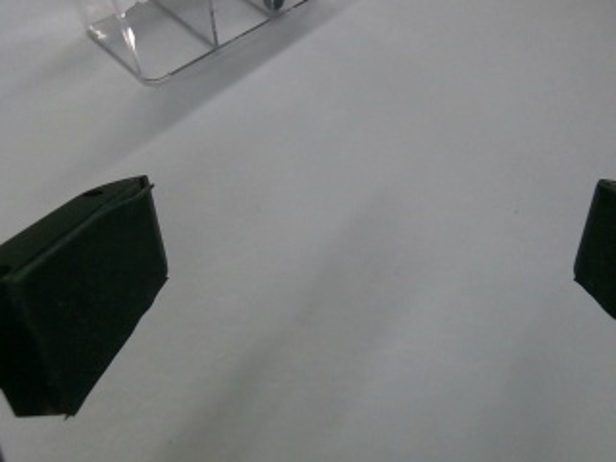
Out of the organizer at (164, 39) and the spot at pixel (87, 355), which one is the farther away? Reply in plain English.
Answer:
the organizer at (164, 39)
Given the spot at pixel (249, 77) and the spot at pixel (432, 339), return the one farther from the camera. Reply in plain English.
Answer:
I think the spot at pixel (249, 77).
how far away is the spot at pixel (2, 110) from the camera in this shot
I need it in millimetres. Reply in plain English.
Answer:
206 mm, roughly.
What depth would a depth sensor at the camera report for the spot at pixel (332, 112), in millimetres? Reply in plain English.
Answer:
About 218 mm.
